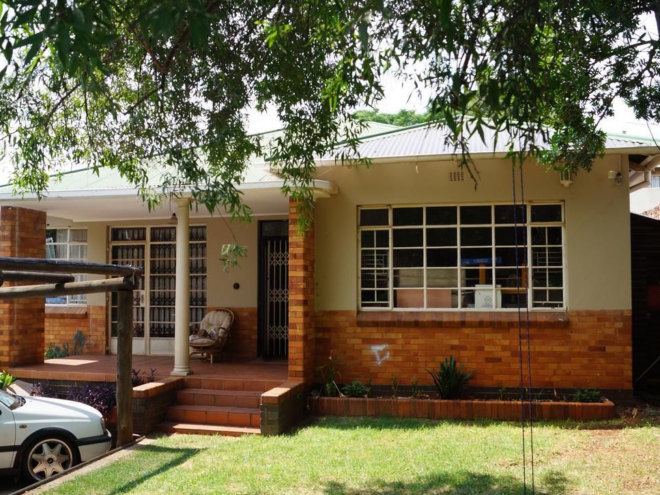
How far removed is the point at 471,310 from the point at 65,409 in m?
6.00

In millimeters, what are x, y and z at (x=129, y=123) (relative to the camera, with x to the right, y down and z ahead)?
(-2214, -1370, 7505)

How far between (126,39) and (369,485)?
5.31 meters

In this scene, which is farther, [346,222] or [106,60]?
[346,222]

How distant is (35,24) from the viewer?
4.32 metres

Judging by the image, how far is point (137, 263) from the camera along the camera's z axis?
14.1 meters

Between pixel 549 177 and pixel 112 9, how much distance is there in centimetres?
676

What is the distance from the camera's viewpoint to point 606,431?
9063mm

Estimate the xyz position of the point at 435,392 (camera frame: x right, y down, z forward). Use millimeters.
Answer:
(1610, 2219, 10468)

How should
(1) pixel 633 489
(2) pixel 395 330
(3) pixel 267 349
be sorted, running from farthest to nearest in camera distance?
(3) pixel 267 349 > (2) pixel 395 330 > (1) pixel 633 489

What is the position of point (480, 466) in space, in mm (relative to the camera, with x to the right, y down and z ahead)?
(1657, 2420, 7541)

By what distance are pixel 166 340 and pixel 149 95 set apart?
7.73 metres

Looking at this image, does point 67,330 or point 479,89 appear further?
point 67,330

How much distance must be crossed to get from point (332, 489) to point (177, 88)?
440cm

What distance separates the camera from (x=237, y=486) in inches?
277

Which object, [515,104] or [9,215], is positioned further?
[9,215]

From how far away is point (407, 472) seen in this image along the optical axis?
292 inches

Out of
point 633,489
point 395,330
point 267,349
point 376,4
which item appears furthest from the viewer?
point 267,349

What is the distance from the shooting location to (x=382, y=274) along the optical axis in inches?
432

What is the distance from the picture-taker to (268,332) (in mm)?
13154

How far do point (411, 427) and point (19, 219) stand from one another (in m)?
7.71

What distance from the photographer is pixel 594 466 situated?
7.43 m

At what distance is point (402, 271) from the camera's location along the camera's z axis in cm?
1095
